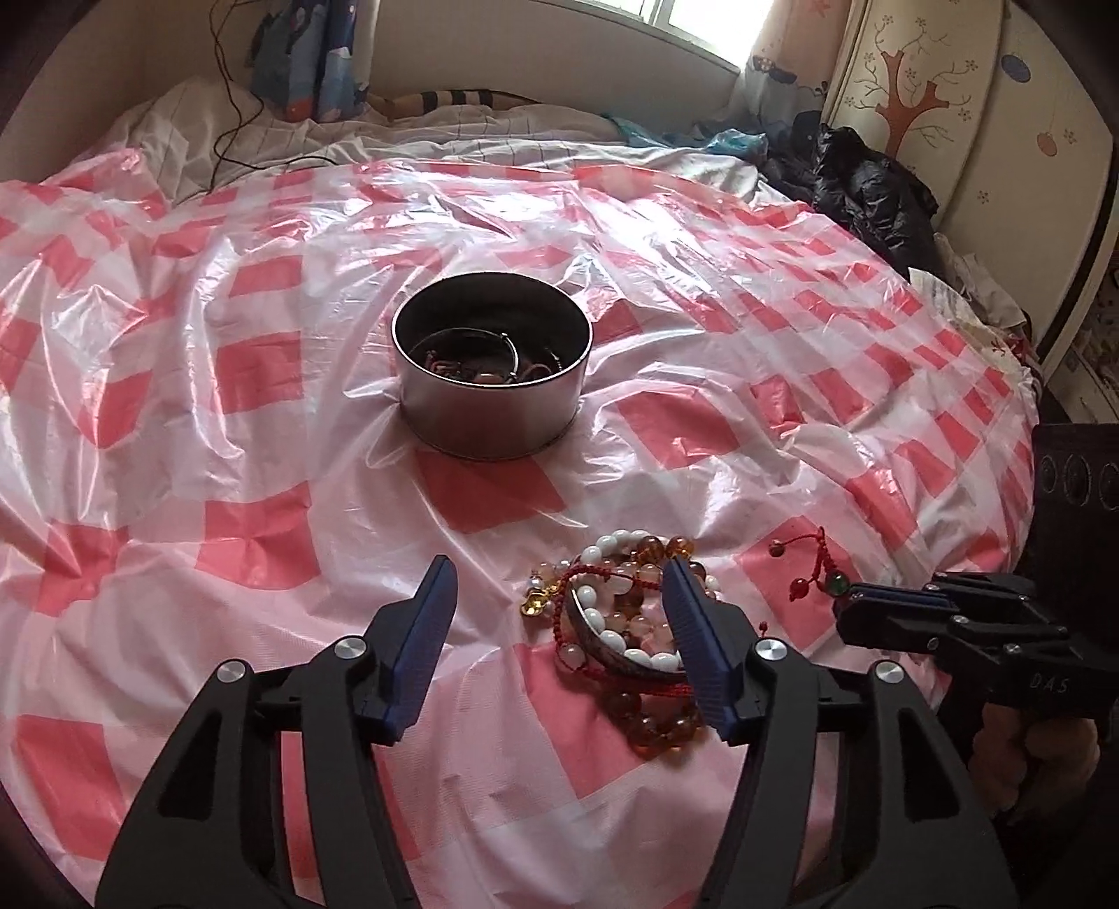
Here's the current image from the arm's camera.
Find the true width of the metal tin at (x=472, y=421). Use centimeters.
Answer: 8.3 cm or so.
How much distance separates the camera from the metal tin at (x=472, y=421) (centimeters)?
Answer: It's about 18.3 cm away.
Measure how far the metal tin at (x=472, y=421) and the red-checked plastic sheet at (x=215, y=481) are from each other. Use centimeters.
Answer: Roughly 12.7 cm.
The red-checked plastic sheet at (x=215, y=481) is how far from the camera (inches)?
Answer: The depth is 6.0 in.
